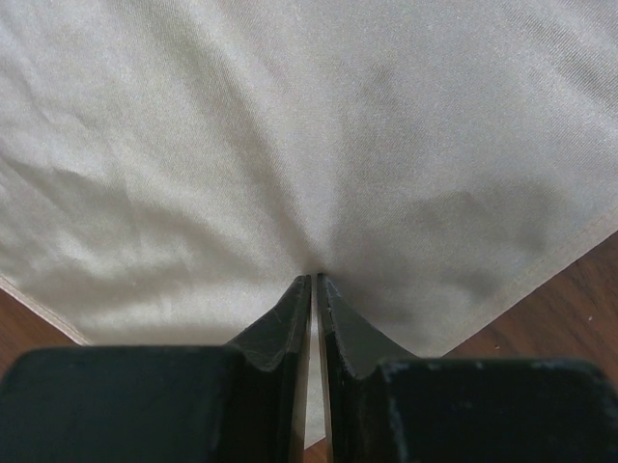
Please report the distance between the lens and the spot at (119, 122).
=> 15cm
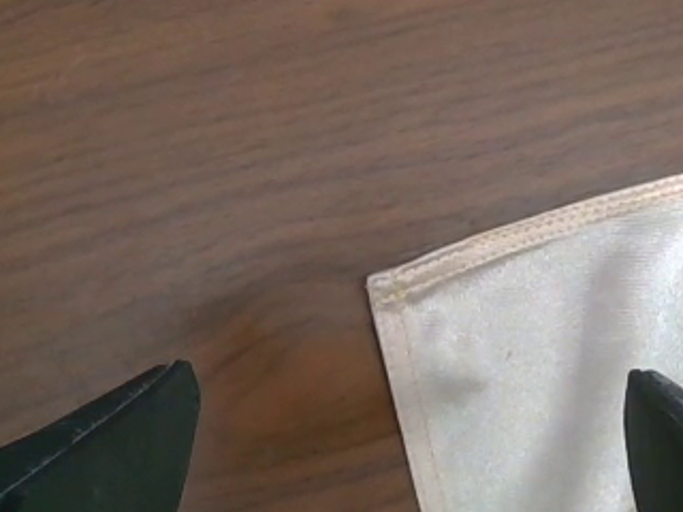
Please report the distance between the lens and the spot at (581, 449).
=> 22cm
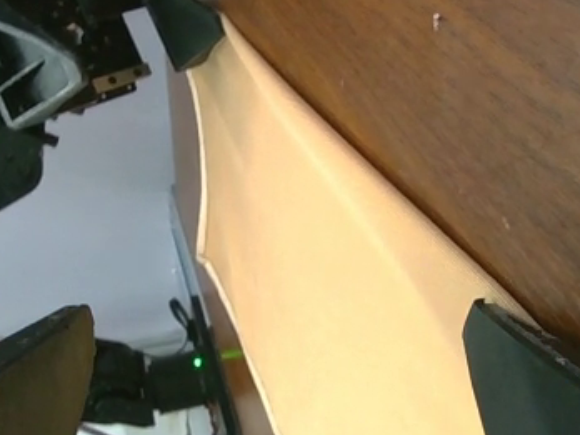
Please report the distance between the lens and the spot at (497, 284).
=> 15cm
